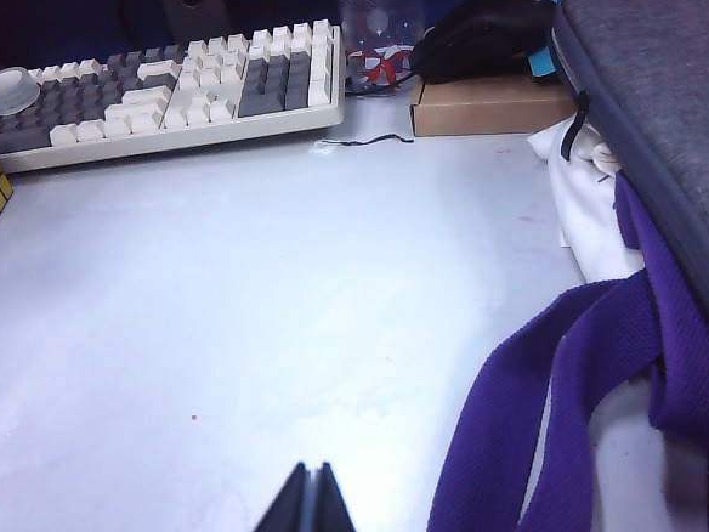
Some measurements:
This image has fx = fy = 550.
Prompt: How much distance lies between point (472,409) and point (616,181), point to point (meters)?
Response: 0.130 meters

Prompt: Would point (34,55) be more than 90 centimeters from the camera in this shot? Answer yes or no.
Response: no

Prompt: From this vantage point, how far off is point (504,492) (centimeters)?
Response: 21.5 centimeters

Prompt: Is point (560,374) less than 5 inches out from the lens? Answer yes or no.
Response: no

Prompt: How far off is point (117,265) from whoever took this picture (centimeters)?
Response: 37.8 centimeters

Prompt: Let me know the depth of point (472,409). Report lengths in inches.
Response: 9.2 inches

